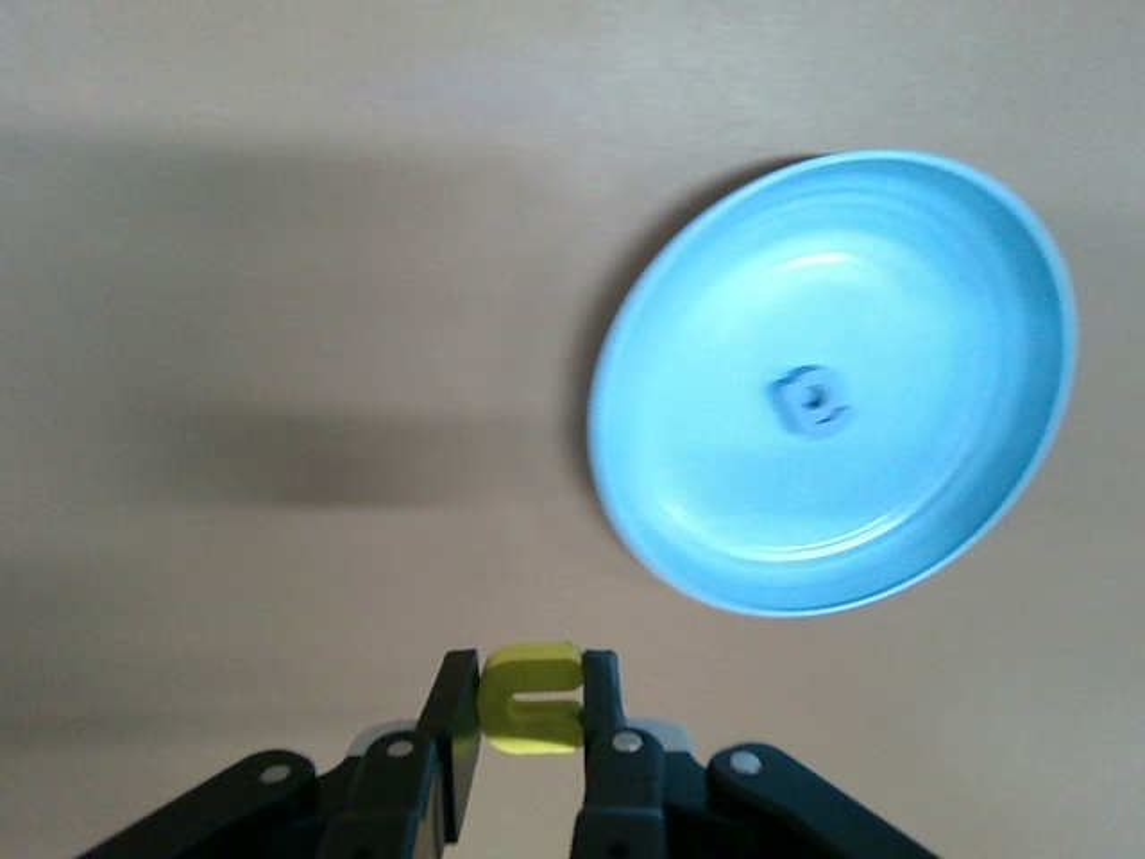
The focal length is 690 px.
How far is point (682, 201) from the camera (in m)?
0.260
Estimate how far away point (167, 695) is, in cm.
32.0
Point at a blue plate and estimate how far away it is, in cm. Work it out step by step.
Position in the image: (836, 367)
Edge pixels: (648, 566), (1015, 199)
Apparent size = √((1015 − 648)² + (566 − 199)²) = 519 px
Actual size ≈ 19.7 cm
Depth = focal length × actual size / apparent size = 690 × 19.7 / 519 = 26.2 cm
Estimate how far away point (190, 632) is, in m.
0.308
